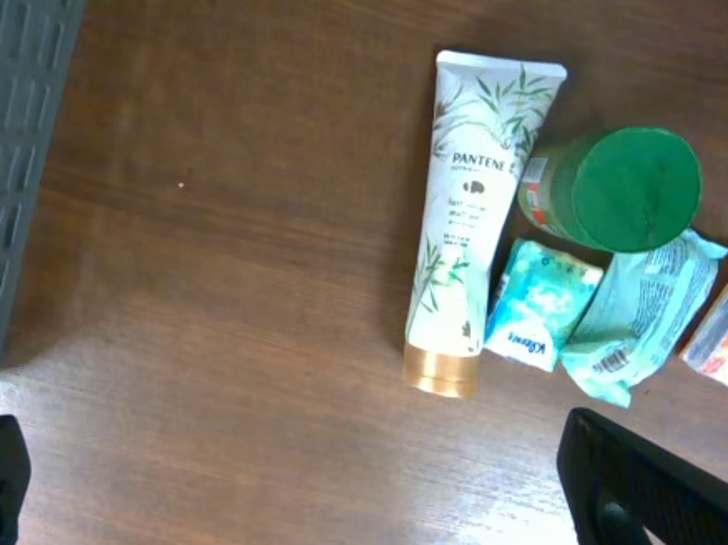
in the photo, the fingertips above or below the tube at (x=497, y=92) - below
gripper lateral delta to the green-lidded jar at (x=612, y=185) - right by 16.1 cm
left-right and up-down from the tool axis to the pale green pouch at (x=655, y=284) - right by 22.5 cm / down by 9.5 cm
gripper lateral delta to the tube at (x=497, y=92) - right by 12.1 cm
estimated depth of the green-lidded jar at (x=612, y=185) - 27.4 cm
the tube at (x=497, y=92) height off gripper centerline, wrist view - up by 1.6 cm
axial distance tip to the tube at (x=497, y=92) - 26.6 cm
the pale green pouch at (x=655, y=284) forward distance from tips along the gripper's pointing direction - 22.3 cm
